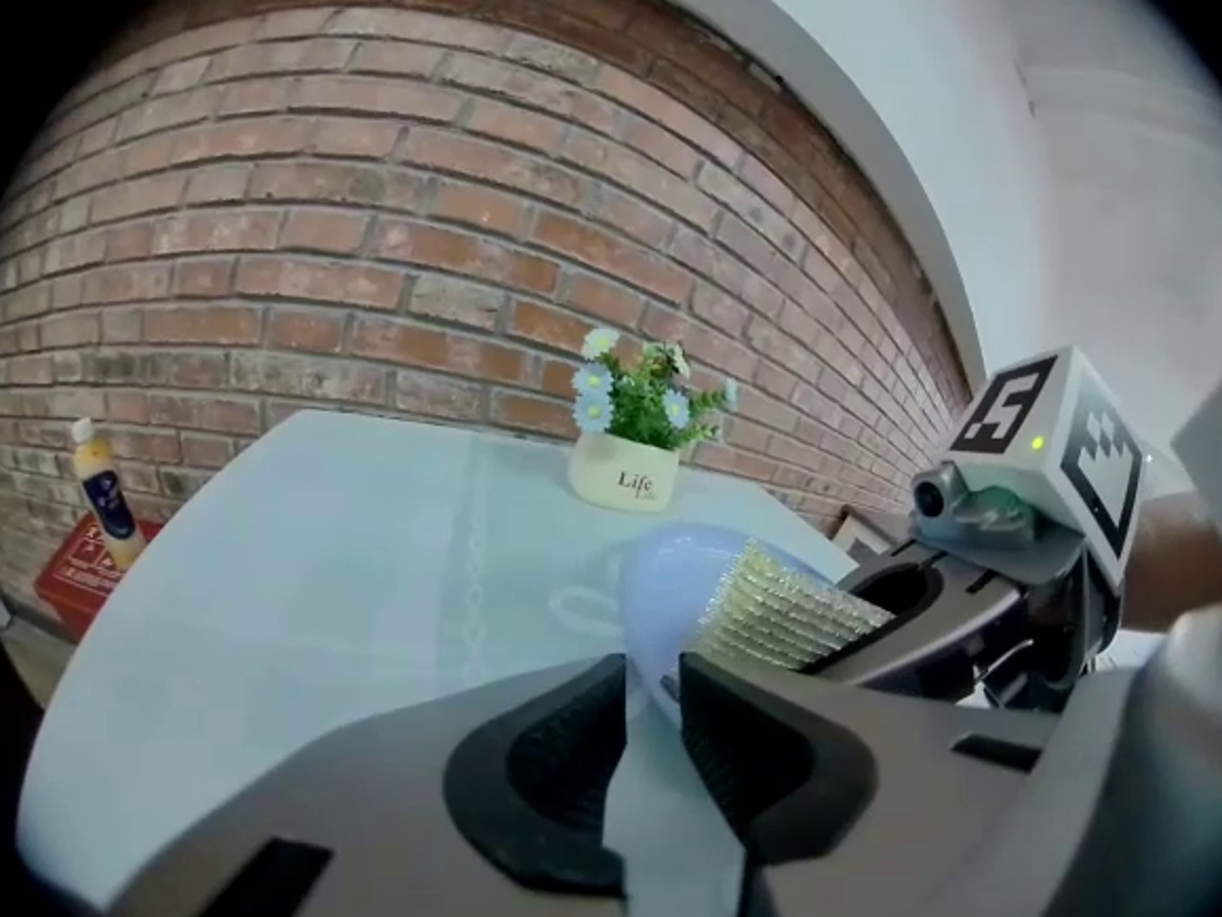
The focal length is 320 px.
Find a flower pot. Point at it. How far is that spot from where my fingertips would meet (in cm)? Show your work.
Where the fingertips would meet: pixel (669, 649), depth ≈ 11.0 cm
Flower pot: pixel (618, 473), depth ≈ 31.8 cm
Forward = object depth - fingertip depth = 31.8 - 11.0 = 20.8 cm
Right of the fingertips ≈ -3.7 cm
Down from the fingertips ≈ -8.4 cm
Straight-line distance = √(forward² + right² + down²) = √(20.8² + (-3.7)² + (-8.4)²) = 22.7 cm
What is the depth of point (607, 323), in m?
0.39
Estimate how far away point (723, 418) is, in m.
0.56
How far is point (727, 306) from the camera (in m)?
0.45
